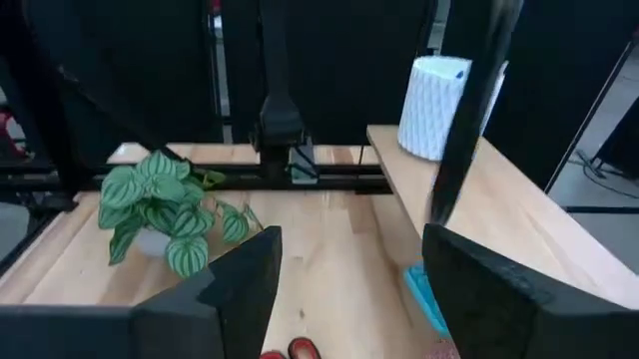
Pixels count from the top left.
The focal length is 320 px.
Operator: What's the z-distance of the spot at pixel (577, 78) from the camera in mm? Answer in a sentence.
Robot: The spot at pixel (577, 78) sits 1403mm from the camera.
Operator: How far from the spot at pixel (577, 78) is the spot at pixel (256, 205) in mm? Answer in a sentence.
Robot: distance from the spot at pixel (256, 205) to the spot at pixel (577, 78) is roughly 1566mm
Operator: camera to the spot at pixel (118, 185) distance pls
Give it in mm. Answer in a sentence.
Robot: The spot at pixel (118, 185) is at a depth of 400mm.
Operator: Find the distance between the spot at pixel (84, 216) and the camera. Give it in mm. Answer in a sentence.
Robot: The spot at pixel (84, 216) has a depth from the camera of 541mm.
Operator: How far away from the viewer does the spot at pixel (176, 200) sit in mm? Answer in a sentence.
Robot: The photo places the spot at pixel (176, 200) at a depth of 412mm.
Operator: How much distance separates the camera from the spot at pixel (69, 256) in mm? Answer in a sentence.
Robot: Measured from the camera, the spot at pixel (69, 256) is 468mm away.
